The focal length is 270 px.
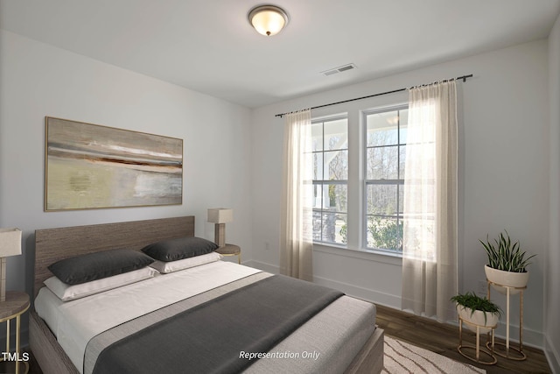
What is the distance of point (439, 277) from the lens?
9.12ft

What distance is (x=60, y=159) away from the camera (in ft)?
8.43

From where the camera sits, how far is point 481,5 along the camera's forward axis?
6.46 feet

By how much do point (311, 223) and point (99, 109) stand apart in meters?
2.84

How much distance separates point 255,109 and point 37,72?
2798 millimetres

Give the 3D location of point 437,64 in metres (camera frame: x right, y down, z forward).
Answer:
(1.68, -1.31, 2.92)

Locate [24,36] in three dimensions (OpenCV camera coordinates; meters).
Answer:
(-2.22, -1.31, 2.37)

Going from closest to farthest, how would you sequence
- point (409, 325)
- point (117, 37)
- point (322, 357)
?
point (322, 357)
point (117, 37)
point (409, 325)

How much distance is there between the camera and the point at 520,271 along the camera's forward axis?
228 centimetres

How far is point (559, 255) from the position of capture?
2043 millimetres

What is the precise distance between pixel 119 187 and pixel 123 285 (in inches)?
44.6

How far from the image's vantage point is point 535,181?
2.45m

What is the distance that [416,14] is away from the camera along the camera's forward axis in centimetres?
207

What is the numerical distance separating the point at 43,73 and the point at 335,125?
3206 mm

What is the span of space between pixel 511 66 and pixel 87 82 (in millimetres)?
4101

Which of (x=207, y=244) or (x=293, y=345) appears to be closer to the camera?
(x=293, y=345)

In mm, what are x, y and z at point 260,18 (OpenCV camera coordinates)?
(-146, -1246, 2025)

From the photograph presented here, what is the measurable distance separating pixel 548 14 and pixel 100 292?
4090 mm

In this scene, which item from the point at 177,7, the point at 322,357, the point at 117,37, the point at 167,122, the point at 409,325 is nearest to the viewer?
the point at 322,357

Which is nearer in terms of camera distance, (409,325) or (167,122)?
(409,325)

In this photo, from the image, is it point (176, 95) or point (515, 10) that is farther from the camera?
point (176, 95)

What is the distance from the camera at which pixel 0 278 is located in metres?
1.97

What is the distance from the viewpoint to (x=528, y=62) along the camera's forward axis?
248 cm
